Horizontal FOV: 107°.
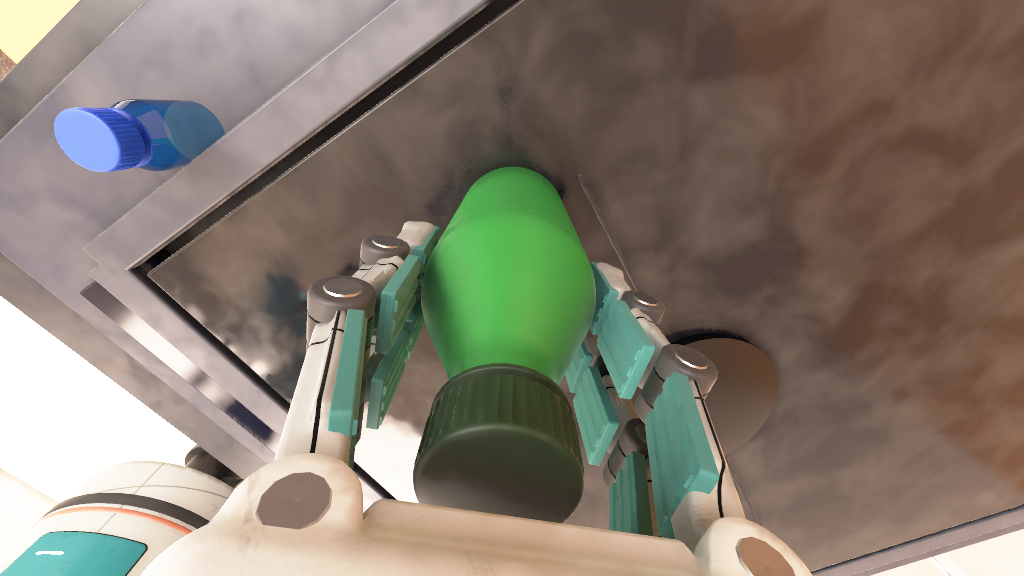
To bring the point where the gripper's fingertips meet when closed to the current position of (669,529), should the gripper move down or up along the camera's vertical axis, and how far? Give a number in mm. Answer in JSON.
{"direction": "down", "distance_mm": 35}

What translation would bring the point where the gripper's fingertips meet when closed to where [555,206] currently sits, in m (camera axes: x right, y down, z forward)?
(0.021, -0.045, 0.014)

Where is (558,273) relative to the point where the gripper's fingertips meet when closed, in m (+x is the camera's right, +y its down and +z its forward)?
(0.017, -0.015, -0.034)

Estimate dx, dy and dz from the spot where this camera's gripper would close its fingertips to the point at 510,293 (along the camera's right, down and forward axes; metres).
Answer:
(0.003, -0.009, -0.046)

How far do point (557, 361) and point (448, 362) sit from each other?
28 mm

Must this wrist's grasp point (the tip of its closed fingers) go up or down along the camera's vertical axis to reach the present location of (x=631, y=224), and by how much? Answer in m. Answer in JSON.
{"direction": "up", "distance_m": 0.051}

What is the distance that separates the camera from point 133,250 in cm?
24.4

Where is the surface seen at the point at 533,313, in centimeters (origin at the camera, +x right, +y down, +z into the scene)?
(0.6, 0.7, 10.0)

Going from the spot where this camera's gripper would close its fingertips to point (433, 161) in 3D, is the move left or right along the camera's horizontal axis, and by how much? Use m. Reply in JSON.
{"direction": "left", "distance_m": 0.042}

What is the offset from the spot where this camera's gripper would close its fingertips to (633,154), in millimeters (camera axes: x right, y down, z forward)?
(73, -88, 74)

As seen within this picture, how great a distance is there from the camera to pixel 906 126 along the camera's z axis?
0.22 metres

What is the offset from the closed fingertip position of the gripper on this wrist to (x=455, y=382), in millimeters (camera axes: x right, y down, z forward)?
(-9, 9, -69)

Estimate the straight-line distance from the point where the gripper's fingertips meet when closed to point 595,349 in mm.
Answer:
38

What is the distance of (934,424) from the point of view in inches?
12.47

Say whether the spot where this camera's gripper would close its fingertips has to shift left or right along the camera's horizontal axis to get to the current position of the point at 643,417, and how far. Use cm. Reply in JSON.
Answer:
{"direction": "right", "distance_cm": 3.9}

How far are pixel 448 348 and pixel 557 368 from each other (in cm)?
2.9

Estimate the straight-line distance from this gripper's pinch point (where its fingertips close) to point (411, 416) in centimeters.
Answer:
19.6

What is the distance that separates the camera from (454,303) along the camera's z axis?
0.11 m

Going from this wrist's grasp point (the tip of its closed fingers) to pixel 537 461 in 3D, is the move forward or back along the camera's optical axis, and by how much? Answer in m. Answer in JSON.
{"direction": "back", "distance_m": 0.081}

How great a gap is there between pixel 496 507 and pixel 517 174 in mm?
162
